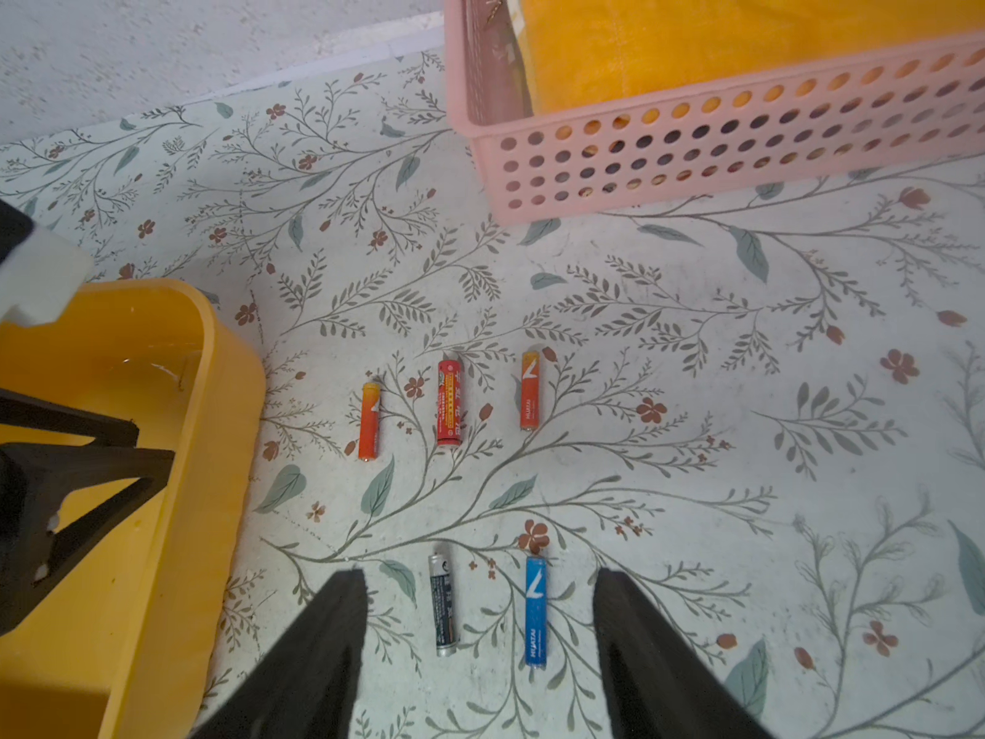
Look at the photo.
Q1. Horizontal and vertical move so the jaws point at the blue battery at column 534, row 611?
[A] 3 centimeters to the right, 10 centimeters up [B] 3 centimeters to the left, 10 centimeters up [C] 3 centimeters to the left, 10 centimeters down [D] 3 centimeters to the right, 10 centimeters down
A1. [D]

Q2. Looking at the gripper, is the red battery at column 450, row 401 off to its left or its right?
[A] left [B] right
A2. [A]

Q3. Is the black battery at column 441, row 605 positioned to the left or right of the gripper in this frame?
[A] left [B] right
A3. [A]

Q4. In the wrist cam view, is the black battery at column 441, row 605 up or down from where the gripper points, and by how much?
[A] 11 centimeters down [B] 11 centimeters up
A4. [A]

